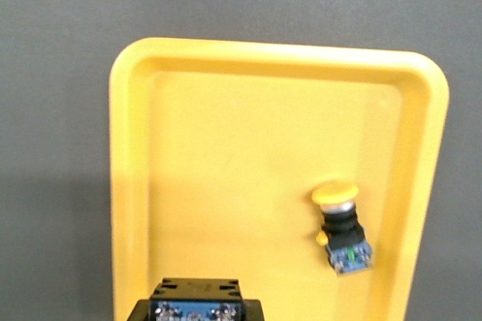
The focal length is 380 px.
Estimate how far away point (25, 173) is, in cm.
35.5
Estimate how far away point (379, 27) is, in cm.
30.4
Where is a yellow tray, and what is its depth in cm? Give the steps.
Pixel: (228, 131)
Edge pixels: (111, 165), (424, 217)
Size in the image = sqrt((424 - 111)**2 + (217 - 165)**2) = 317 px
True size ~ 26.5 cm
Distance = focal length * true size / size in the image = 380 * 26.5 / 317 = 31.8 cm
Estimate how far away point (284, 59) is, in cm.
28.7
